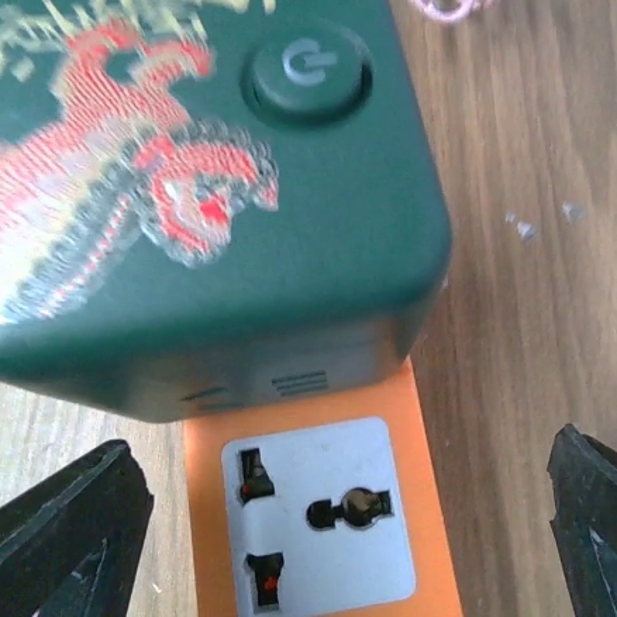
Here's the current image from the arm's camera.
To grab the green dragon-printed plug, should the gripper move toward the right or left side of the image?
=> left
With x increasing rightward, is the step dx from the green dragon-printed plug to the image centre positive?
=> yes
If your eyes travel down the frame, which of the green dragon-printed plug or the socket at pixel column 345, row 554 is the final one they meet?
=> the socket
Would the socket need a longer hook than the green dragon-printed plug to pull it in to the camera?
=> yes
